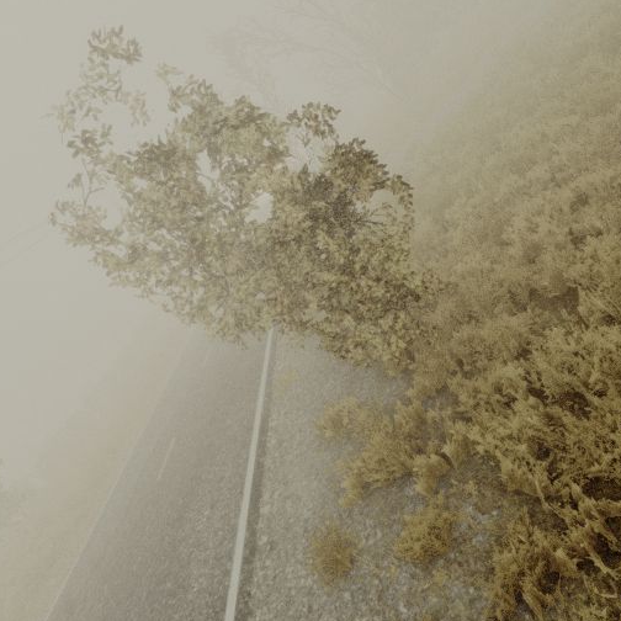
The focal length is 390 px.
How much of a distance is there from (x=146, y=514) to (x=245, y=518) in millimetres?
4053

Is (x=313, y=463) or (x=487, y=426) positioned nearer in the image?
(x=487, y=426)

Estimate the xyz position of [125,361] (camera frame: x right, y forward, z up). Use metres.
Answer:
(-14.21, 29.95, -3.90)

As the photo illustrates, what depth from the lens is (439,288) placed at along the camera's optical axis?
216 inches

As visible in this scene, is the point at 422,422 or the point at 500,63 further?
the point at 500,63

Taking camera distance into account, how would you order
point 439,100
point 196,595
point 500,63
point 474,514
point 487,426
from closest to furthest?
point 474,514, point 487,426, point 196,595, point 500,63, point 439,100

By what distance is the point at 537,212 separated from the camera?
644 centimetres

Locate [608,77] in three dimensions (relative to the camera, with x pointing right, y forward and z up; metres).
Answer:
(5.90, 7.92, 4.63)

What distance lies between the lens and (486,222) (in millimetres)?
6925

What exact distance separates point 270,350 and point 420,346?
218 inches

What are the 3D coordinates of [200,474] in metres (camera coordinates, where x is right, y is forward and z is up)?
(-2.39, 8.49, -3.56)

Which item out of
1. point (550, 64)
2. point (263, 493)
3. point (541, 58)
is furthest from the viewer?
point (541, 58)

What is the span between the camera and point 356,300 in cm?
539

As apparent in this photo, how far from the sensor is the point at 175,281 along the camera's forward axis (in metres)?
7.70

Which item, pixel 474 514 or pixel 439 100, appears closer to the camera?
pixel 474 514

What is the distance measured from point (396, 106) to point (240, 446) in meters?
23.4

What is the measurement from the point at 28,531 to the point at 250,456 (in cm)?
1519

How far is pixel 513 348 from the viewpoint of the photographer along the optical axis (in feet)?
16.6

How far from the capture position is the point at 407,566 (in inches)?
160

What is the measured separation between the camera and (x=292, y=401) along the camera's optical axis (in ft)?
27.2

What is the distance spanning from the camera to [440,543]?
3.67 m

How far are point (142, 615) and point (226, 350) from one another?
27.0ft

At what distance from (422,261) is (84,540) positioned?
12499mm
